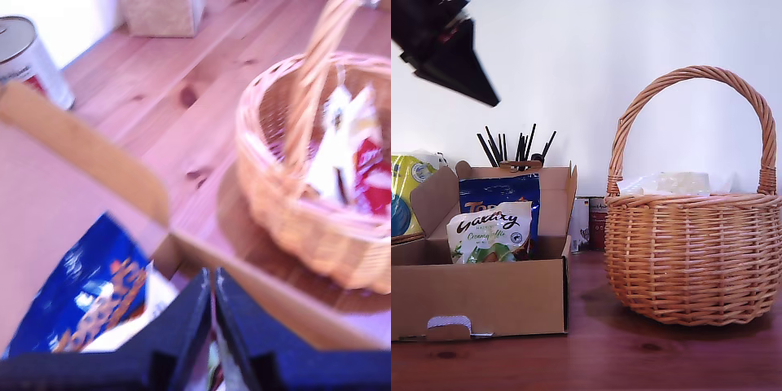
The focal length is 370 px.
> Depth to the woven basket at (323, 236), please. Use meters.
It's roughly 0.276 metres from the lens.
> Farther one, the surface at (205, 353) or the dark blue bag at (87, 301)?
It would be the dark blue bag at (87, 301).
> What is the depth value of the surface at (161, 46)? Use meters.
Somewhere near 0.604 metres.
> Kindly provide the distance between the surface at (118, 80) and the woven basket at (323, 236). Use meters.
About 0.419 metres, straight-line.
